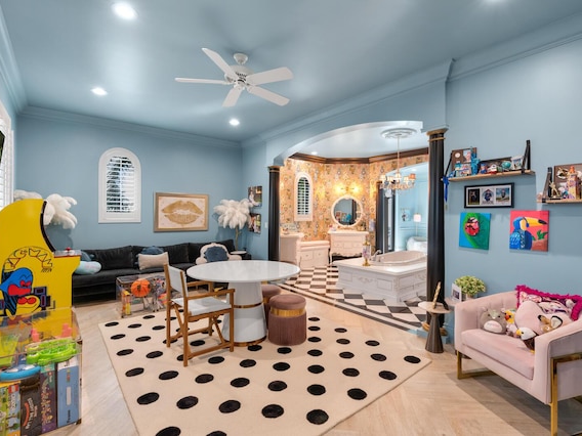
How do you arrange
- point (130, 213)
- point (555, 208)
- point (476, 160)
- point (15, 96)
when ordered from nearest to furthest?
point (555, 208) < point (476, 160) < point (15, 96) < point (130, 213)

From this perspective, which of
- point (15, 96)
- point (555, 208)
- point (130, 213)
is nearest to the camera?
point (555, 208)

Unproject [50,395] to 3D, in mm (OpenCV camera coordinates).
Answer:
(-1534, 1138, 2065)

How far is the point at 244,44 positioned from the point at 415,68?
1.89 meters

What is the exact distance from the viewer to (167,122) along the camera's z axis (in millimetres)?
5683

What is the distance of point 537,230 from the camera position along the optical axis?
2.75 meters

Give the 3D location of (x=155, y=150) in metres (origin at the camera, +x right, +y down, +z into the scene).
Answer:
(-2.62, -1.30, 6.16)

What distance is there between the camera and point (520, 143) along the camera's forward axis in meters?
2.89

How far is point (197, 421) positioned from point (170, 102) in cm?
416

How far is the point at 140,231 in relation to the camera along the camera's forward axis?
6.01 meters

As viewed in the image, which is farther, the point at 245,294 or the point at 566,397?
the point at 245,294

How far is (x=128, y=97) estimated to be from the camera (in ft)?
14.8

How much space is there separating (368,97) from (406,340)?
3075 millimetres

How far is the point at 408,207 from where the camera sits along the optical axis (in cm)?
1060

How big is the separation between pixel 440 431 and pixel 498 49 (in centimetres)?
335

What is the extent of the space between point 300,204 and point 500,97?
18.4 ft

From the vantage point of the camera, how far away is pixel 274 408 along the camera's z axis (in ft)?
7.25

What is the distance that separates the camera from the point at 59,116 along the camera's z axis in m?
5.22

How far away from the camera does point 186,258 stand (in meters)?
6.14

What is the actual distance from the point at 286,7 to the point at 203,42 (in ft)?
3.20

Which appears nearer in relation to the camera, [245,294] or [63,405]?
[63,405]

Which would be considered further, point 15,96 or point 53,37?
point 15,96

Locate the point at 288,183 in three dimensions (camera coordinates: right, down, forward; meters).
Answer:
(-0.06, -0.87, 7.95)
